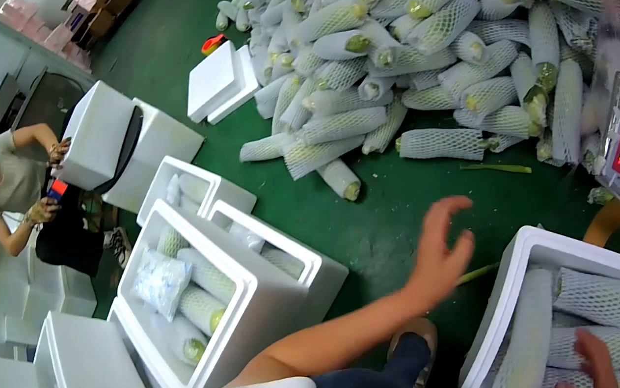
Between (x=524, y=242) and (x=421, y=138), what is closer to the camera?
(x=524, y=242)

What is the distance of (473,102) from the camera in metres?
0.54

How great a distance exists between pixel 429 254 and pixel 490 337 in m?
0.15

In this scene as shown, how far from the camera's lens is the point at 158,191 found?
3.033ft

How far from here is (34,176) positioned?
912 millimetres

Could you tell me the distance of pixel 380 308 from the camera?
1.187 ft

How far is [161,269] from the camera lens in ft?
1.69

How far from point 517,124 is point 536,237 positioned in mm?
323

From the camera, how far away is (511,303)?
311 mm

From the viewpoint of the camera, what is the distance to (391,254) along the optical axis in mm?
689

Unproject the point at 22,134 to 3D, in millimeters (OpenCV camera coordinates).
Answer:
(-1145, -263, 781)

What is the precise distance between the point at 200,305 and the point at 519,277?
509 millimetres

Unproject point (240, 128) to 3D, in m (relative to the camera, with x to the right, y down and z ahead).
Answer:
(-0.259, -0.250, 1.101)

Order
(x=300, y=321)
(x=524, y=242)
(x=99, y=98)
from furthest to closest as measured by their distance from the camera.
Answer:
(x=99, y=98)
(x=300, y=321)
(x=524, y=242)

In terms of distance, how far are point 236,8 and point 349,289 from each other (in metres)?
1.51

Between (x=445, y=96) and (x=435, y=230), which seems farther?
(x=445, y=96)

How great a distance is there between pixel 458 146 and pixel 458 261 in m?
0.39

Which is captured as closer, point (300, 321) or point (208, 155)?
point (300, 321)

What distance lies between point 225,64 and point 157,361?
113.3 centimetres

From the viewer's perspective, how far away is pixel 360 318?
0.36m

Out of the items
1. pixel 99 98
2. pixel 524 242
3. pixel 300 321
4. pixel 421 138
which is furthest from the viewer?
pixel 99 98

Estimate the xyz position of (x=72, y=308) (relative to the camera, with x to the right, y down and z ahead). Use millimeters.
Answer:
(-1163, 553, 1060)

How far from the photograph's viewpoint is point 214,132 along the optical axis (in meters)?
1.20
